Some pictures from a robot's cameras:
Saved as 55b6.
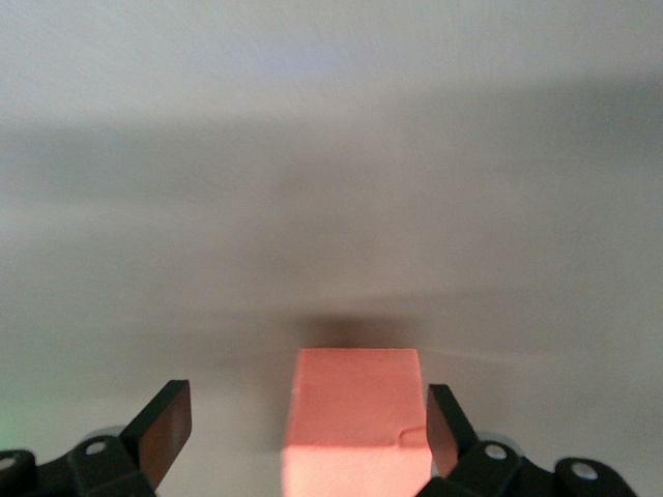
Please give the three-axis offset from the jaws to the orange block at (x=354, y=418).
right 1.9 centimetres, down 0.8 centimetres and forward 0.4 centimetres
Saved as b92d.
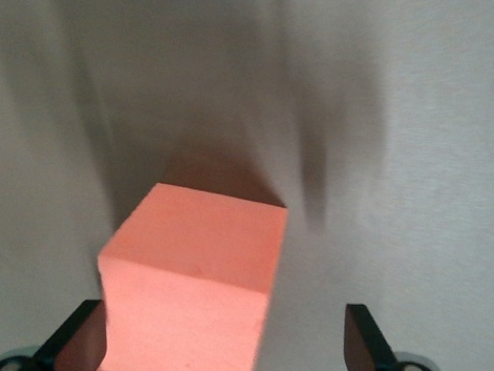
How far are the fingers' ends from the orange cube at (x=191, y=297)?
3.5 centimetres
